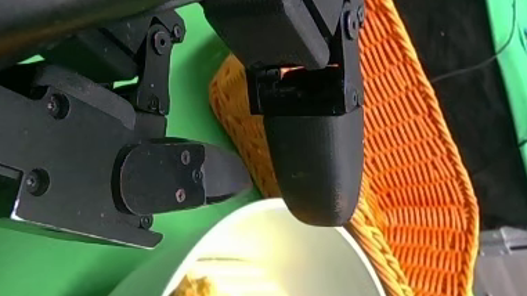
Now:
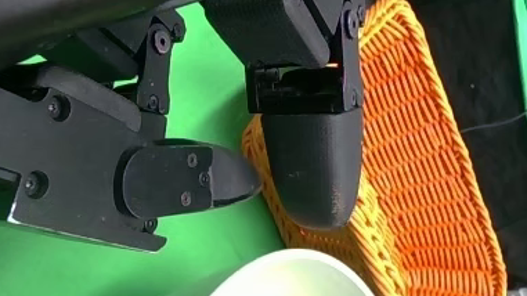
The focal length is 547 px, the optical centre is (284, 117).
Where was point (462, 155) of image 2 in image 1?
[428, 94]
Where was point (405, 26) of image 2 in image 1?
out of view
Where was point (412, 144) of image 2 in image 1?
[380, 87]
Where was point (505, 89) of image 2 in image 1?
[475, 33]
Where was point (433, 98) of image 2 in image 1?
[396, 41]
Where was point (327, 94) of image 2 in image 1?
moved
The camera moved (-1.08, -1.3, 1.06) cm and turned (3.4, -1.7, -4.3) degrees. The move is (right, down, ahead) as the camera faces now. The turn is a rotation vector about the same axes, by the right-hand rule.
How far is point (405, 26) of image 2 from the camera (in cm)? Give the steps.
In image 1: out of view, so can't triangulate
Depth by eye ≈ 40.9 cm
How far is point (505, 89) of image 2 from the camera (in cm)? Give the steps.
In image 1: (475, 33)
Lens distortion: small
Corrected for the turn = (475, 33) rotated by (-3.4, 1.7, 4.3) degrees = (497, 80)
Disparity in y = 80 - 89 = -9 px, too small to triangulate
Depth by eye ≈ 84.7 cm
